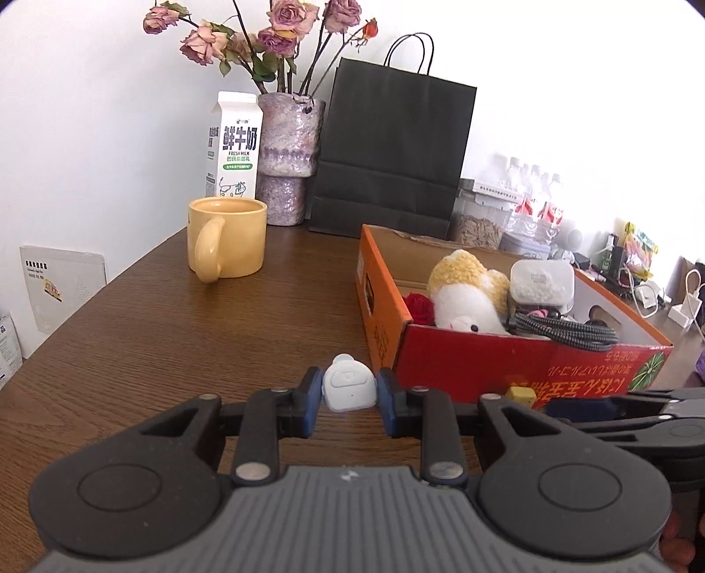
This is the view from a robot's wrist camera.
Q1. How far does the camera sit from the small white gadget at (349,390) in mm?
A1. 129mm

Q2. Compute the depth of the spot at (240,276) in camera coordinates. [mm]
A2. 364mm

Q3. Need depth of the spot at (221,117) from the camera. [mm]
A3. 430mm

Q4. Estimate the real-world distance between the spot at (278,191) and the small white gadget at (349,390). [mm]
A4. 502mm

